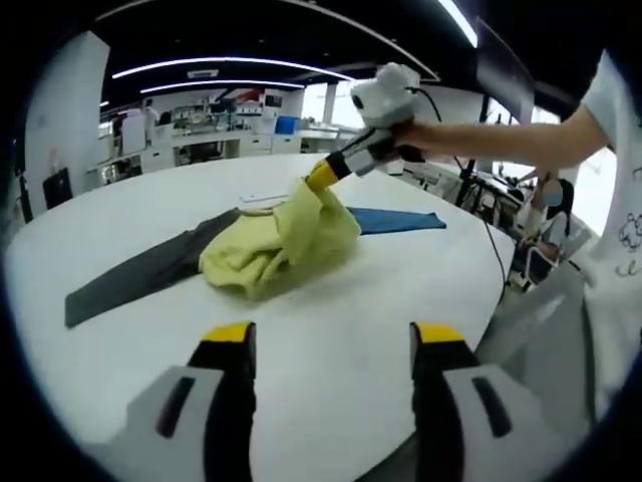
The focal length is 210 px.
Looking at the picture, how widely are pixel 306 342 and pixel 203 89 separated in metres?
7.39

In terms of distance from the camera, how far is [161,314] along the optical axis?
20.3 cm

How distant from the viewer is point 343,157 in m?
0.25

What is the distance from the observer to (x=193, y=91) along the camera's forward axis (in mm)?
4296

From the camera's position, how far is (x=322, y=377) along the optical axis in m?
0.19

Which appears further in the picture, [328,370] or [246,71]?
[246,71]

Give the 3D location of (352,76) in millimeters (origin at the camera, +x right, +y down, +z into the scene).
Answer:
(655, -4705, 4980)

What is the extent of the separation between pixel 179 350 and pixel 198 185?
0.61 metres

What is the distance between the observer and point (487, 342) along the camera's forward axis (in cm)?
23.5

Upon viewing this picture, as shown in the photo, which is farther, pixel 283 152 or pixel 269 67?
pixel 269 67

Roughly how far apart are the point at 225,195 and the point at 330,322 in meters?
0.49

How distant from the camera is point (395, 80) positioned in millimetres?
189

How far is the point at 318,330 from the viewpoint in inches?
9.50

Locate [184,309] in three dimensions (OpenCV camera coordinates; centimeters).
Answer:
(-19.8, 10.1, 22.3)

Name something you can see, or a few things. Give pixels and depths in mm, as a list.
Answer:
- desk [331,331]: 243 mm

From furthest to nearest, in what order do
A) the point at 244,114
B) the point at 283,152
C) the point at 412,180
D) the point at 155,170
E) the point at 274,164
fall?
the point at 244,114 → the point at 412,180 → the point at 283,152 → the point at 155,170 → the point at 274,164

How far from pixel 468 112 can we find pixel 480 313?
5403 mm

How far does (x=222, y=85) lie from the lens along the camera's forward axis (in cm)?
479.4
